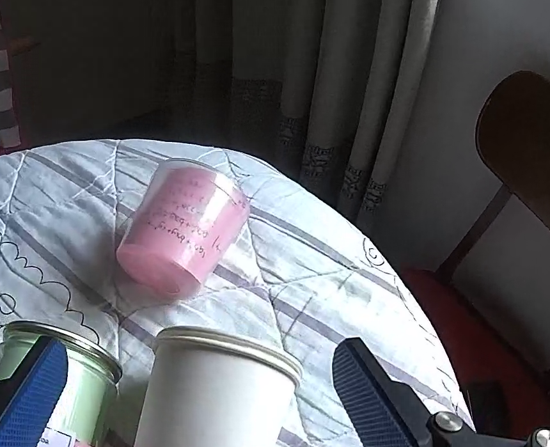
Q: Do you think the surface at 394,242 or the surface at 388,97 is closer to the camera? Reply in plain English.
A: The surface at 388,97, by the look of it.
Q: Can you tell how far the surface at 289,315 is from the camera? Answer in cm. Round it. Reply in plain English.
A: I'd say 24 centimetres.
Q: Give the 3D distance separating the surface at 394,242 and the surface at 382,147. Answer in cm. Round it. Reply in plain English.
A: It's about 23 centimetres.
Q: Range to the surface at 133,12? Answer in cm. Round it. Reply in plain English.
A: Roughly 110 centimetres.
